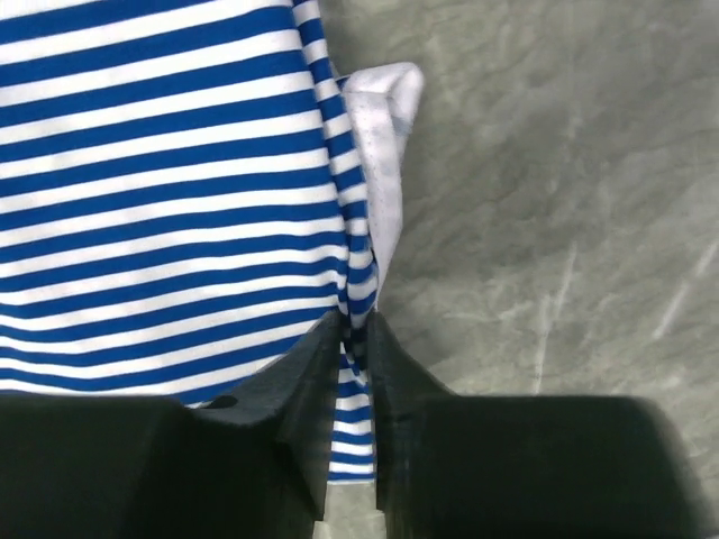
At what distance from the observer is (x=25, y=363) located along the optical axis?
0.517 feet

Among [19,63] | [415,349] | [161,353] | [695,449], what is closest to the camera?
[695,449]

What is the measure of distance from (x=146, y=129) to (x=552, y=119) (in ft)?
0.395

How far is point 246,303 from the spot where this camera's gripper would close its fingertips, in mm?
36

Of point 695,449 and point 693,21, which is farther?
point 693,21

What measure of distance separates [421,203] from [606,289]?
0.078 m

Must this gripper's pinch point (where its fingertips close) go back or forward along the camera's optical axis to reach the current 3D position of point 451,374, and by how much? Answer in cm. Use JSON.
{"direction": "forward", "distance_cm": 3.5}

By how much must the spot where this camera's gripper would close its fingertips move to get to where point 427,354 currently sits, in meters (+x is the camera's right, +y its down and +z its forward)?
(0.029, 0.017, 0.031)

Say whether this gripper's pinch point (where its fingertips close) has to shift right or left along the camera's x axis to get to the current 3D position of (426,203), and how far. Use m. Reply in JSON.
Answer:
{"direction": "right", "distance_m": 0.025}

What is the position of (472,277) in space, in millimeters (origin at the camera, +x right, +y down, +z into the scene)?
(38, 4, 163)

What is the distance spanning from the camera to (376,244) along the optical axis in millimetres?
135

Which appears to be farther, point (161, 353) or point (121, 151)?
point (161, 353)

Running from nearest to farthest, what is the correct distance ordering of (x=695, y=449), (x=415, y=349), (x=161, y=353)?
1. (x=695, y=449)
2. (x=161, y=353)
3. (x=415, y=349)

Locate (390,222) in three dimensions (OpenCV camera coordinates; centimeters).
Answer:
(0.6, -1.3, 13.3)

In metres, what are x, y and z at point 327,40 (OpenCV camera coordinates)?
(-0.012, -0.066, 0.128)

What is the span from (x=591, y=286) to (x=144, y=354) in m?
0.163

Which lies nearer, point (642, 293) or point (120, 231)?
point (120, 231)

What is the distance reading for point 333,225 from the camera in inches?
5.16

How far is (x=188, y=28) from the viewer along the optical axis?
0.112 meters

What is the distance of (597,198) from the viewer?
148 mm

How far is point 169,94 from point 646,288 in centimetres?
17.2

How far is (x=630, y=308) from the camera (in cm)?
16.7

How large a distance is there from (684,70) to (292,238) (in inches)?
4.98

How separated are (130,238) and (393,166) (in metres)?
0.084

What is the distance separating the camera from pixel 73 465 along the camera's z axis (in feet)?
0.101

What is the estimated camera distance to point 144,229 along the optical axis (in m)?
0.135

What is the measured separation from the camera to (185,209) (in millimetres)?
132
